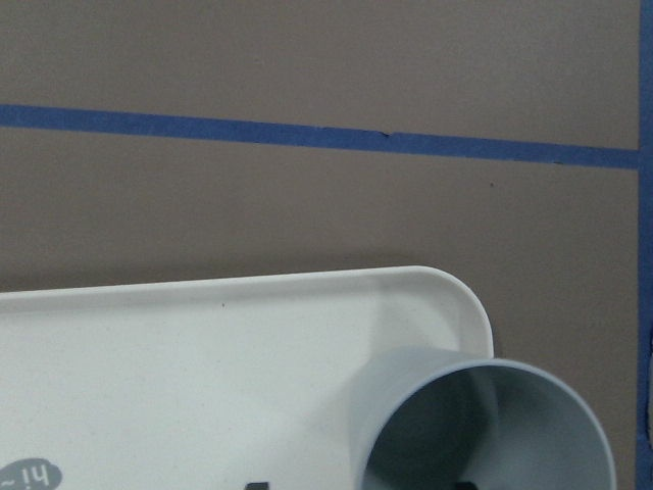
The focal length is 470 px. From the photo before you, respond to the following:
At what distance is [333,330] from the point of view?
21.2 cm

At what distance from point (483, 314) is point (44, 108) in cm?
21.7

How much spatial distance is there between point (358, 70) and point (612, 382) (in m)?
0.194

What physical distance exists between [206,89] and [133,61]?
3.4cm

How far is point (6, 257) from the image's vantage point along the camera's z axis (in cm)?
20.3

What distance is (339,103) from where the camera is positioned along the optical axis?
0.221 m

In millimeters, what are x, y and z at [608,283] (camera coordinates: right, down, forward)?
(138, 17, 232)

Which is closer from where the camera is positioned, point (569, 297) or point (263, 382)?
point (263, 382)

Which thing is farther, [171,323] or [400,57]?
[400,57]

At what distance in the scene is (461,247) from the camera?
0.739 ft

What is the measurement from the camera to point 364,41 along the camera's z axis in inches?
8.82

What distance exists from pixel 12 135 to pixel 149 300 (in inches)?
3.70

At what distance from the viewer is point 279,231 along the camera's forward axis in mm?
216

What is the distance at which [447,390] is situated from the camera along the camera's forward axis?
215mm

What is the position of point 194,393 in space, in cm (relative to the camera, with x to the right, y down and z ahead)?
(-5.8, 6.3, 20.6)

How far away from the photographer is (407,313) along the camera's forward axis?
0.707 feet

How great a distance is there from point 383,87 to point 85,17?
0.138 meters

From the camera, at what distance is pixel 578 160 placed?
23.3 centimetres

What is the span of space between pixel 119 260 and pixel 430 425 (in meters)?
0.157

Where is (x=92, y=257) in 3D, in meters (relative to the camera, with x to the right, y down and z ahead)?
(-0.102, 0.004, 0.207)

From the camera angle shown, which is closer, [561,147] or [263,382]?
[263,382]
